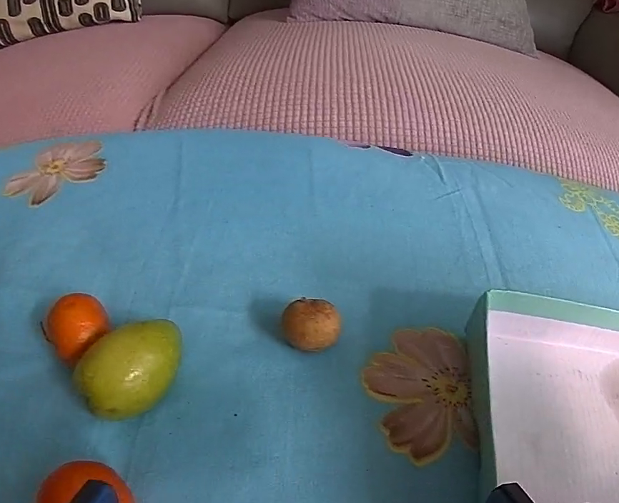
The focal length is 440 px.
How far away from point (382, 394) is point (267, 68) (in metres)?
0.386

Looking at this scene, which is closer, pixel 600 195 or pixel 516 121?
pixel 600 195

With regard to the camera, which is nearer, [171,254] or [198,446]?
[198,446]

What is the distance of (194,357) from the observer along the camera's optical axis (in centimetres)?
19.1

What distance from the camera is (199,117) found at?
398 millimetres

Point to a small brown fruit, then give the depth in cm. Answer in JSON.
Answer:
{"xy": [310, 322], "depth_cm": 18.8}

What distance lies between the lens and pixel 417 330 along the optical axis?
8.30 inches

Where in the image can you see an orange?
[70,494]

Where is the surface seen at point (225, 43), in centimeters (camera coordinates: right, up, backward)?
(-11.3, 30.0, -56.6)

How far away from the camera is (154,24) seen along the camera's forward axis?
66.2 centimetres

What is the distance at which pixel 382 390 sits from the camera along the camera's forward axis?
0.607ft

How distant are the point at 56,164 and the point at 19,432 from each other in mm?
221

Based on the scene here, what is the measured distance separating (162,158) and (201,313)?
14.5cm

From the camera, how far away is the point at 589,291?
0.241 m

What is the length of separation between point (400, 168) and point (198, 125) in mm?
196

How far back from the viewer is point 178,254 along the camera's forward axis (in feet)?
0.775

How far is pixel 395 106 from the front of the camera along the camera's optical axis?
0.401 meters

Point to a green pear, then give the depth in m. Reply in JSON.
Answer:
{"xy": [130, 369], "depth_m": 0.158}

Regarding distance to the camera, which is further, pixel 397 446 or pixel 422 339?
pixel 422 339

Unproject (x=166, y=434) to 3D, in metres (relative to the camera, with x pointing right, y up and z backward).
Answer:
(-0.060, -0.074, -0.162)
